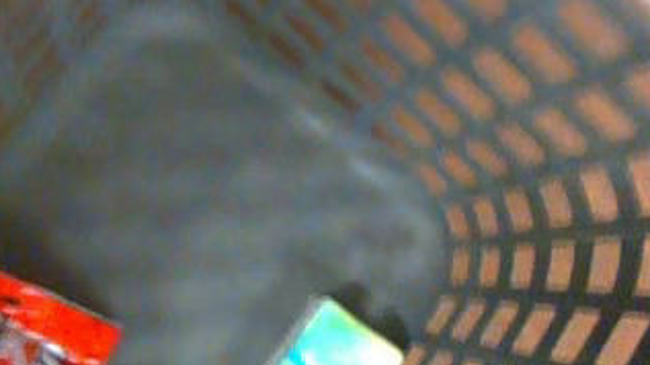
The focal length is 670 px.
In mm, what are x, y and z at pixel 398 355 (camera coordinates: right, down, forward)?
(37, 89, 340)

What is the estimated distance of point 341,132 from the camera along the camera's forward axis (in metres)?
0.371

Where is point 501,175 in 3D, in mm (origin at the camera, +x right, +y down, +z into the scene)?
(81, -2, 327)

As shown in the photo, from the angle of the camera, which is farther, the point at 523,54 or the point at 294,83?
the point at 294,83

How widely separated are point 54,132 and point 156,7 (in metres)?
0.082

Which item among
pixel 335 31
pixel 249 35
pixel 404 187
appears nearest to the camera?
pixel 335 31

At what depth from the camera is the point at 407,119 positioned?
1.105 ft

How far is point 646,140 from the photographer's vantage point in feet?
0.846

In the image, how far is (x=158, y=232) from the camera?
337mm

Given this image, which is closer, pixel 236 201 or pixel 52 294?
pixel 52 294

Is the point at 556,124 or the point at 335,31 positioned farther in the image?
the point at 335,31

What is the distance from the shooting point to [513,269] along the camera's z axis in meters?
0.328

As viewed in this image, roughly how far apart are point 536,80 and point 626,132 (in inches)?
1.46

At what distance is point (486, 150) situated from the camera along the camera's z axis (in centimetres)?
32.0

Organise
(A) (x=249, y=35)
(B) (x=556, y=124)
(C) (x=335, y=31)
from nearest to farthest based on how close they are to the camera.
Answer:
(B) (x=556, y=124), (C) (x=335, y=31), (A) (x=249, y=35)

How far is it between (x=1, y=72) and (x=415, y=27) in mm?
165

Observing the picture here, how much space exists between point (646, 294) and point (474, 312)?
0.092 m

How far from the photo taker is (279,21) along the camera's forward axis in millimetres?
330

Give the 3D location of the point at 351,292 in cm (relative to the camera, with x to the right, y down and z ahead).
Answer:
(1.4, 6.1, 36.9)

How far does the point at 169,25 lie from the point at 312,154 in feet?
0.333

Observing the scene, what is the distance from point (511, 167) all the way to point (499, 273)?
0.054 m

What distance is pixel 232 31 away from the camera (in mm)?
352

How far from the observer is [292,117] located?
0.368m
